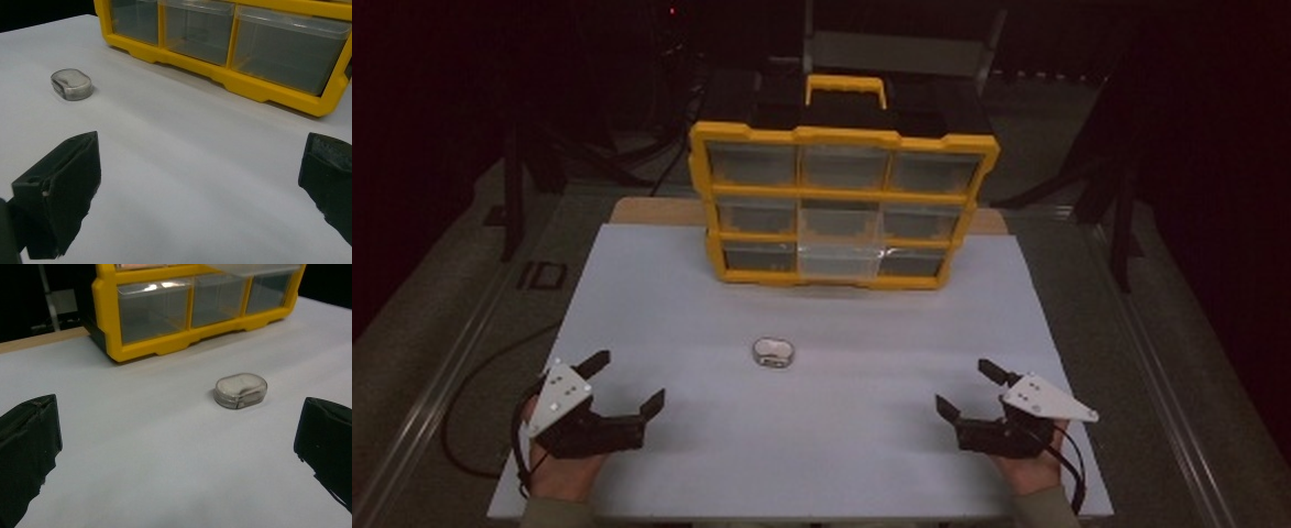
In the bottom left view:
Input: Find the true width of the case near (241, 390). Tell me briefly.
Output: Roughly 6.1 centimetres.
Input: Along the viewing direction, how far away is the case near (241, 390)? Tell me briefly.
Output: It's roughly 27.0 centimetres from the lens.
